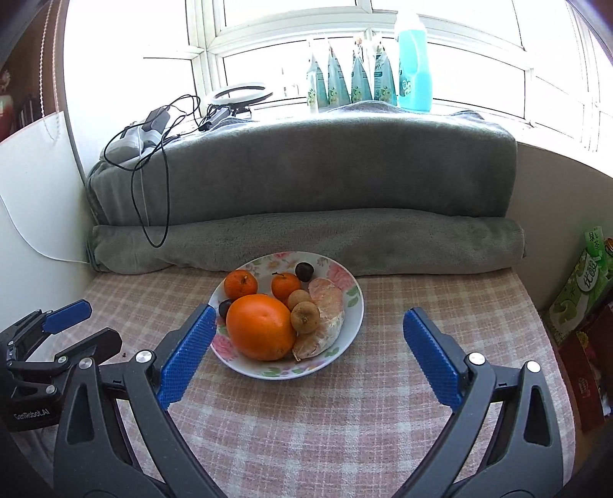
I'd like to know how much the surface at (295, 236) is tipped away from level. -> Around 63 deg
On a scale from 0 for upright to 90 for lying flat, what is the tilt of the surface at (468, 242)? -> Around 53 deg
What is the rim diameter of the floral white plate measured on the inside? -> Around 17 centimetres
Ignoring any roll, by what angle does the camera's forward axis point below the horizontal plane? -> Around 38 deg
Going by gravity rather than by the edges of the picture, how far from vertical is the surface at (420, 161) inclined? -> Around 3 deg
